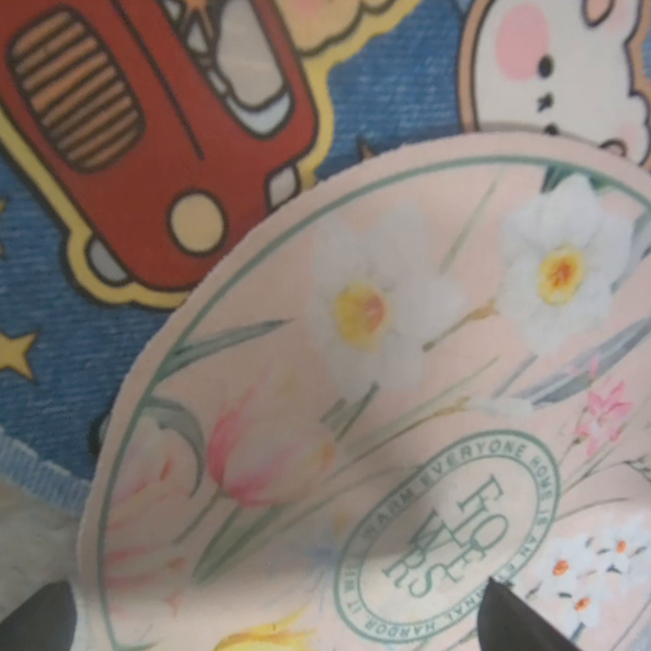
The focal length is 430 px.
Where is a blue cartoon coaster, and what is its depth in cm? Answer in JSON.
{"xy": [24, 128], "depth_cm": 6.8}
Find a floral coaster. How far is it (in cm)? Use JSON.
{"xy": [421, 405], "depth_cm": 10.0}
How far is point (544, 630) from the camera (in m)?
0.07
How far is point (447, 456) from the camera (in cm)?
10.6
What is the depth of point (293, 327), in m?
0.09
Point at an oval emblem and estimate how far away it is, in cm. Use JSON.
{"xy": [456, 529], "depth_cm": 11.4}
